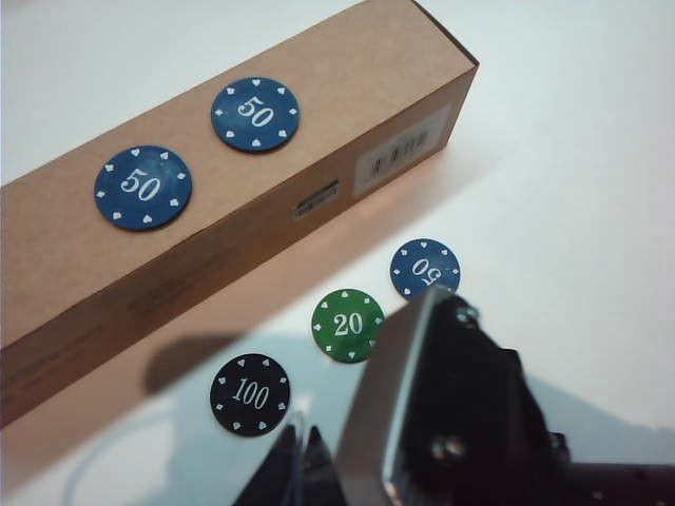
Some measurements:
### Would lining up on the rectangular box at <211, 199> mean heading right?
No

### How far in front of the end effector tip, along its axis, is the rectangular box at <211, 199>? Answer in cm.
12.2

